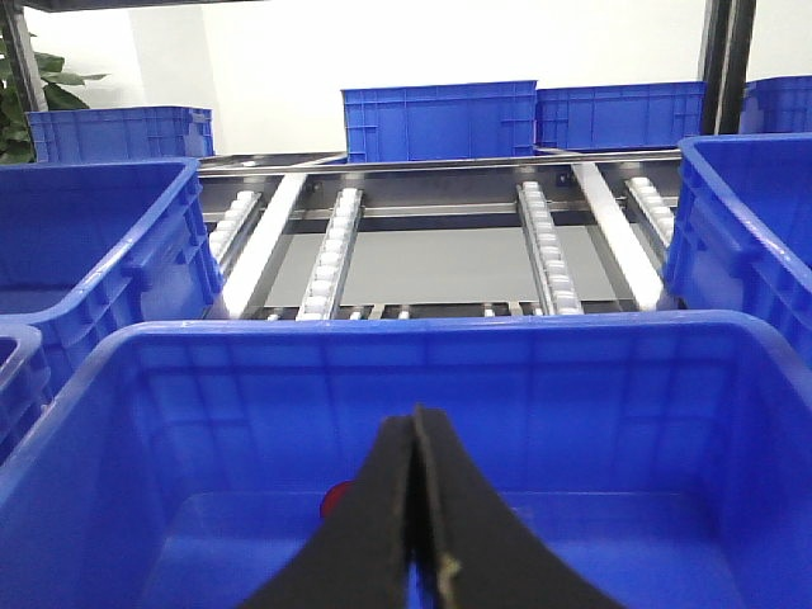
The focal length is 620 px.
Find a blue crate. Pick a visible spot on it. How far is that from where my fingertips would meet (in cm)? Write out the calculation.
Where the fingertips would meet: at (418, 461), depth ≈ 11.7 cm
Blue crate: at (484, 119), depth ≈ 139.6 cm
Forward = object depth − fingertip depth = 139.6 − 11.7 = 127.9 cm
Right of the fingertips ≈ 18.0 cm
Down from the fingertips ≈ -41.1 cm
Straight-line distance = √(forward² + right² + down²) = √(127.9² + 18.0² + (-41.1)²) = 135.5 cm
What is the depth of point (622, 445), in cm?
45.4
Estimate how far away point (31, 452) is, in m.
0.334
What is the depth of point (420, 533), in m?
0.096
